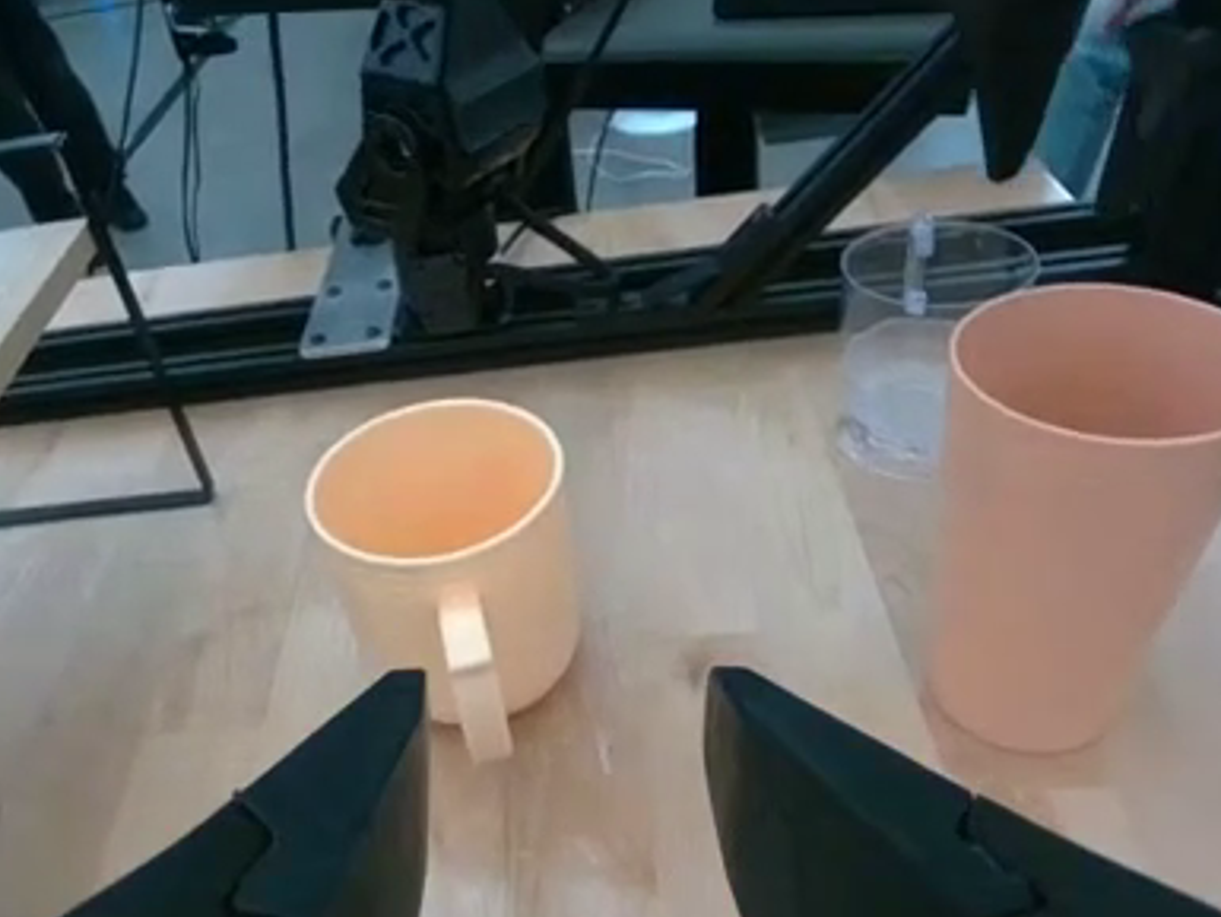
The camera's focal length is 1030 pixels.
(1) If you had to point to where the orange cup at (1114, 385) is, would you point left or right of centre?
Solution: Right.
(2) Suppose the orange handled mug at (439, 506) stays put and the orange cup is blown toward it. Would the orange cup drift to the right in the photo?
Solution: No.
